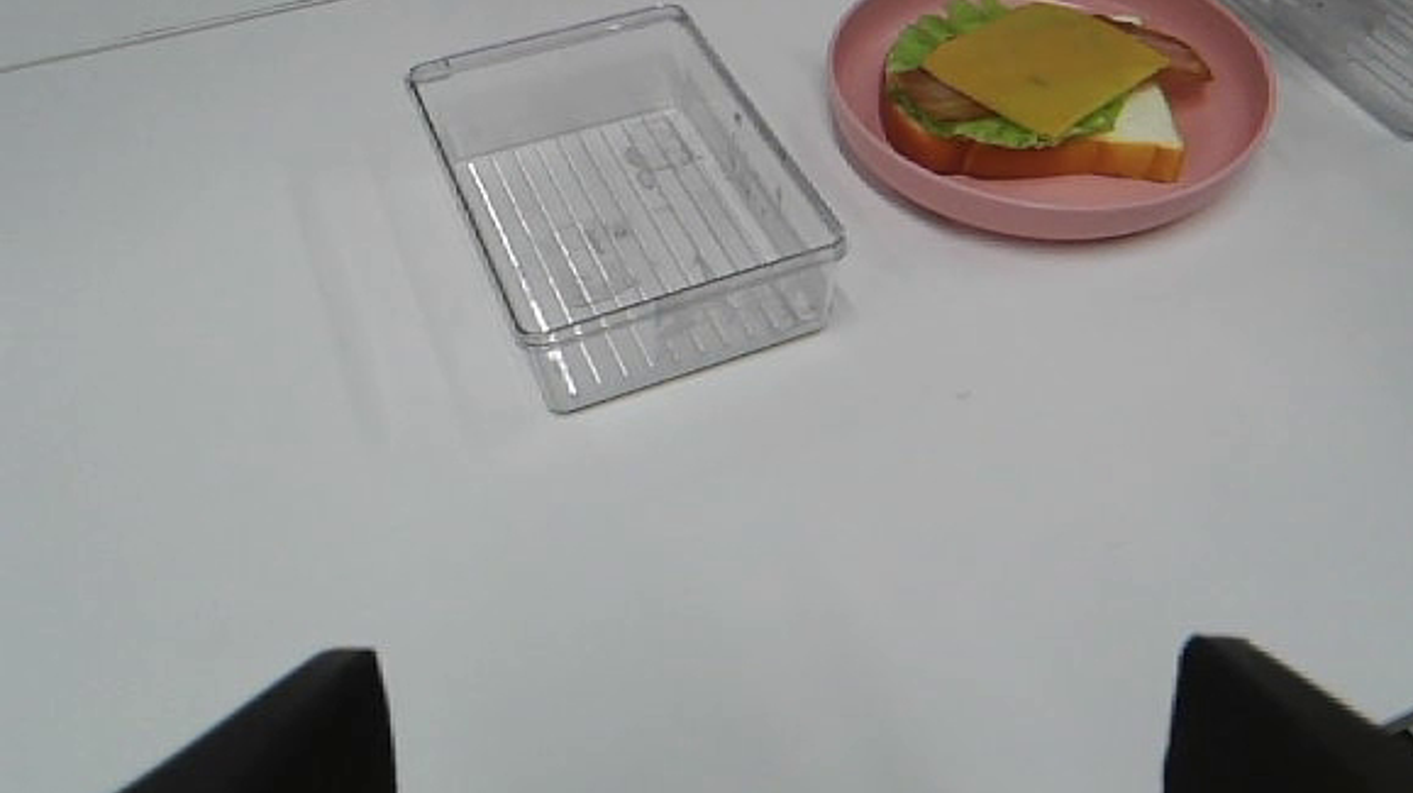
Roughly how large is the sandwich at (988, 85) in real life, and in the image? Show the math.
Physical size ≈ 13.5 cm
Edges: (883, 72), (1171, 110)
Size in pixels = √((1171 - 883)² + (110 - 72)²) = 290 px
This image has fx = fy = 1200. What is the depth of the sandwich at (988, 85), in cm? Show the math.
Depth = focal length × physical size / size in pixels = 1200 × 13.5 / 290 = 55.9 cm
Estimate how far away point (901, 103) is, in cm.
56.2
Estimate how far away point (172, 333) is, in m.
0.50
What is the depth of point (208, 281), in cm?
52.1
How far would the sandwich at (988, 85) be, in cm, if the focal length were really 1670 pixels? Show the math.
Depth = focal length × physical size / size in pixels = 1670 × 13.5 / 290 = 77.7 cm
